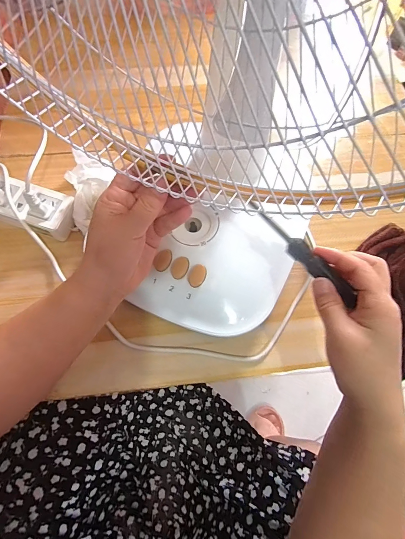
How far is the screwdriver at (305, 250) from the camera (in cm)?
26.3
